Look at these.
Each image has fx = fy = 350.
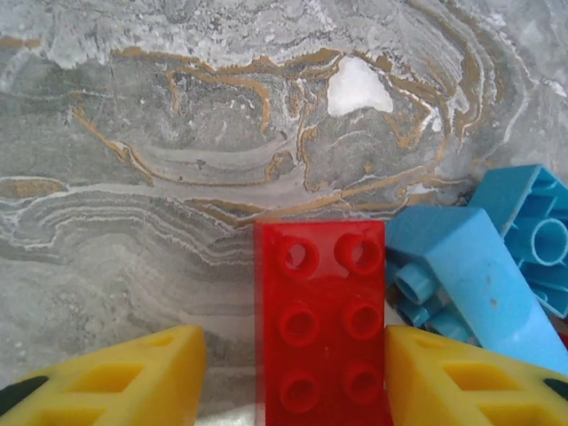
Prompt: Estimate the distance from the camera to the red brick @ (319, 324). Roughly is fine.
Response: 8 centimeters

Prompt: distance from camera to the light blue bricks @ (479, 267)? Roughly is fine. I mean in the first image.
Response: 8 centimeters

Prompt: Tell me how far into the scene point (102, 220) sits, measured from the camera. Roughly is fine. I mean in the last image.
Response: 9 centimeters

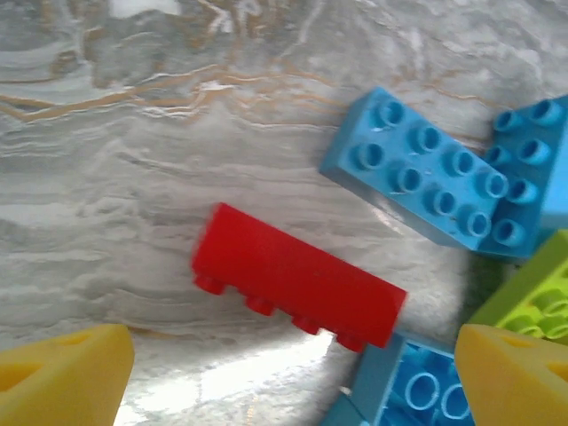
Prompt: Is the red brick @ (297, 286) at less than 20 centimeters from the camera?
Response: yes

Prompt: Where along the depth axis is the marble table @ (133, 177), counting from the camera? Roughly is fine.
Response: 11 centimeters

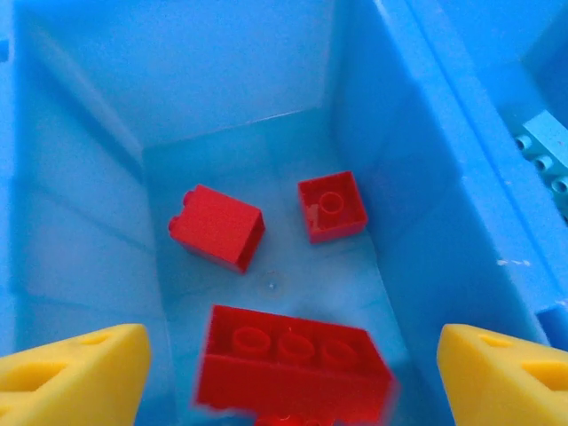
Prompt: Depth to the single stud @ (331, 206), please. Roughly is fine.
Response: 19 centimeters

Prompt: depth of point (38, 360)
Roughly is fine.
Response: 7 centimeters

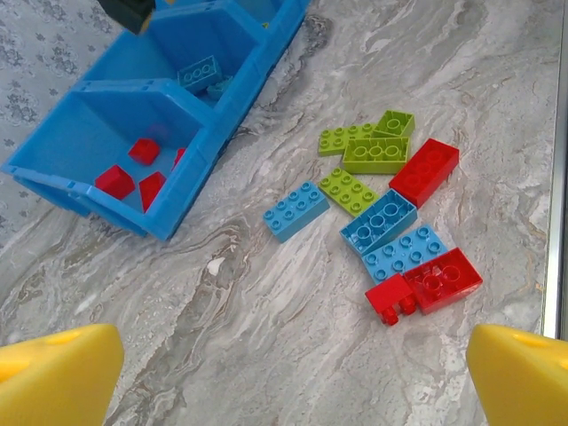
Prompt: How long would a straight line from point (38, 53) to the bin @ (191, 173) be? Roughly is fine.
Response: 42 centimeters

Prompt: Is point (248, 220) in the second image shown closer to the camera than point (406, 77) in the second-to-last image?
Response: yes

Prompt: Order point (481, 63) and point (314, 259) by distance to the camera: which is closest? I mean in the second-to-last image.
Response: point (314, 259)

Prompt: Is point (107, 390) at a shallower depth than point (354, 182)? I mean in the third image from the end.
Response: yes

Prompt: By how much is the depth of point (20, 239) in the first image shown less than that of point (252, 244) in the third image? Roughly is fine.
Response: 11 centimeters

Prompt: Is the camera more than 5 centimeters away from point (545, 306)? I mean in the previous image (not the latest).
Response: yes

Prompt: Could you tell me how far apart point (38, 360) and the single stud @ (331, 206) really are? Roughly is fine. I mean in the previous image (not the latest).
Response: 15 centimeters

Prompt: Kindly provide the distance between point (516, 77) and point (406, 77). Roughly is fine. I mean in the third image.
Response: 18 centimeters

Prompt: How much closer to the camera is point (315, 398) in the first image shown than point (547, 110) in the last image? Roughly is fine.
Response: 25 centimeters

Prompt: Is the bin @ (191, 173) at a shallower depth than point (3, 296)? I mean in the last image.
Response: yes

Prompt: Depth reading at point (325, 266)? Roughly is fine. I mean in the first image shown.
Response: 8 centimeters

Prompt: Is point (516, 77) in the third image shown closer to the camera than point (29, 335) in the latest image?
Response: yes

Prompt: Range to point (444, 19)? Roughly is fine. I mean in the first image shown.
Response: 11 centimeters

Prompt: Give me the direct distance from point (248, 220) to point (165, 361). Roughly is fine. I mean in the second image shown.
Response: 6 centimeters

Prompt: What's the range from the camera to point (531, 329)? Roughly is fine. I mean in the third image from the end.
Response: 13 centimeters

